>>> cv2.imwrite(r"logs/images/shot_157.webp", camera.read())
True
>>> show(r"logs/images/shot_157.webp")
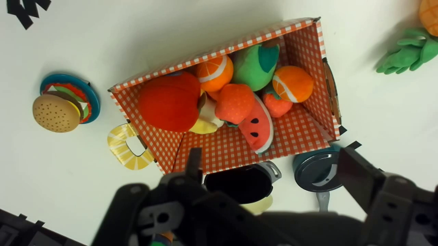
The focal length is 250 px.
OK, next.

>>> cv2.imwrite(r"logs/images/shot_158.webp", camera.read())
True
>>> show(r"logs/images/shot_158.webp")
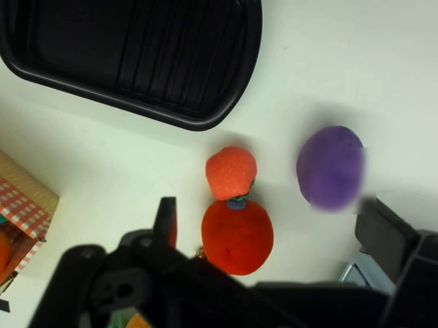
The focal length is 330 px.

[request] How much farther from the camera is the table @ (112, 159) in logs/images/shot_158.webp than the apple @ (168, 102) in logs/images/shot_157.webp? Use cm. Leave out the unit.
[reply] 10.6
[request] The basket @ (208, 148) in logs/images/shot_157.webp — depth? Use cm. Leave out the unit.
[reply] 43.3
